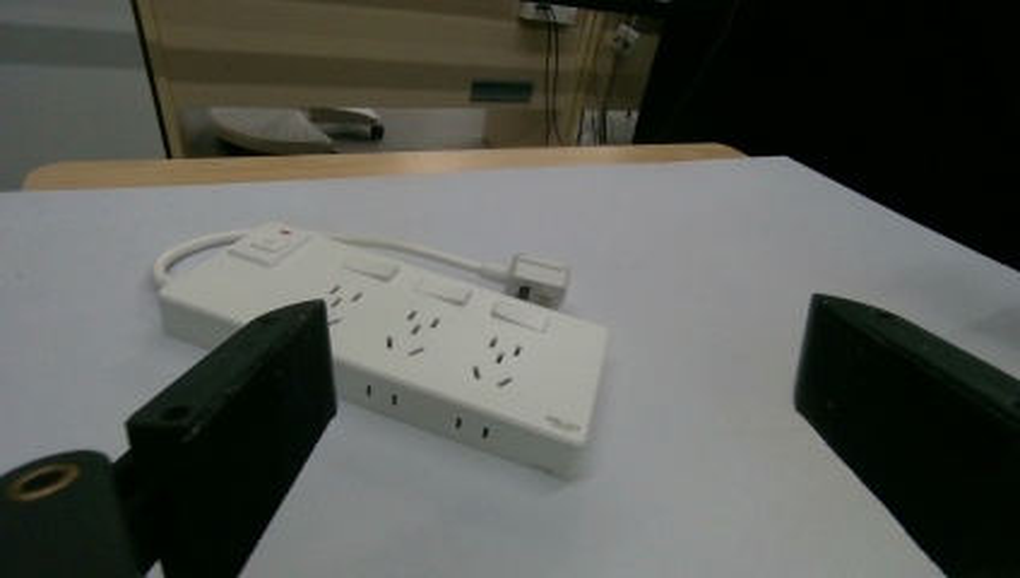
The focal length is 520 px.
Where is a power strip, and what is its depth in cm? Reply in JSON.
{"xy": [472, 364], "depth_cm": 24.5}
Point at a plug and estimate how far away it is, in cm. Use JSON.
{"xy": [537, 278], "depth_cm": 30.3}
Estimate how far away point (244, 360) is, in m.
0.075
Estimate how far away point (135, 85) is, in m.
1.198
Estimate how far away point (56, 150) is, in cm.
119.7
